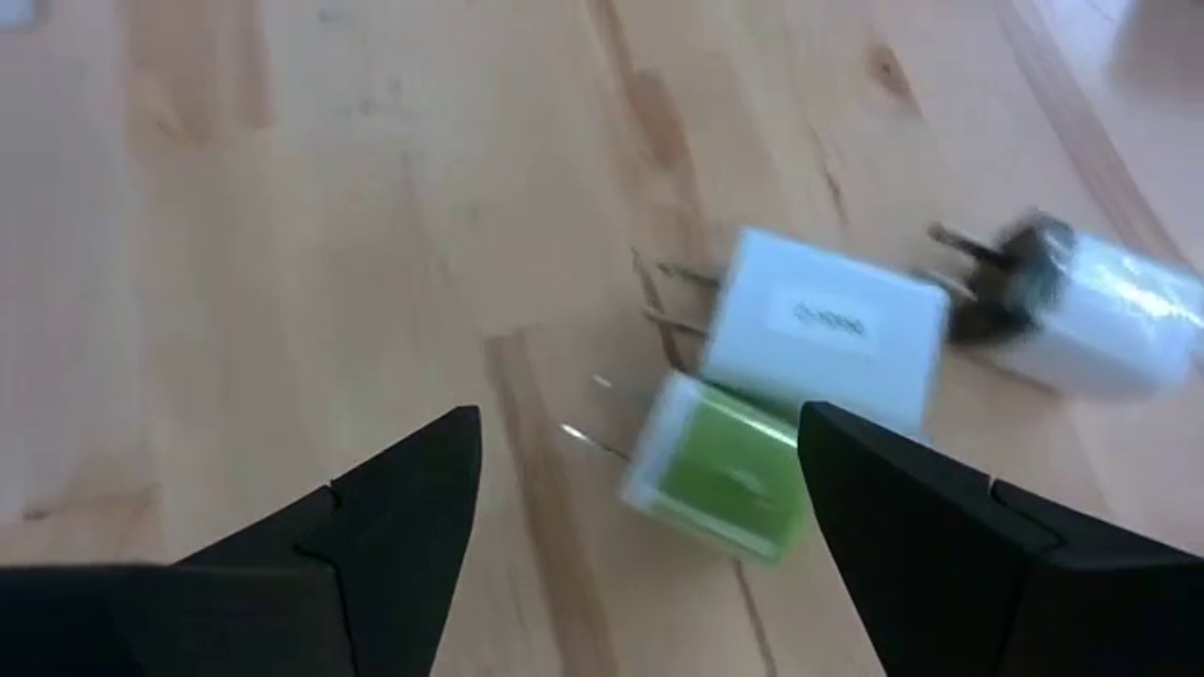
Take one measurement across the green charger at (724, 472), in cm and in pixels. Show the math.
True size ≈ 2.7 cm
Opposite edges: (697, 535), (753, 408)
Size in the image = √((753 − 697)² + (535 − 408)²) = 139 px
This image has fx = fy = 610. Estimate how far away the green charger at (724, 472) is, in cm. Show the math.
Depth = focal length × true size ÷ size in the image = 610 × 2.7 ÷ 139 = 11.8 cm
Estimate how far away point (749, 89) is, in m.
0.171
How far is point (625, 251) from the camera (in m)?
0.161
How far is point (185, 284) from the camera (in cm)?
16.5
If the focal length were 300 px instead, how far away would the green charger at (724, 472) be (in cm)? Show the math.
Depth = focal length × true size ÷ size in the image = 300 × 2.7 ÷ 139 = 5.8 cm
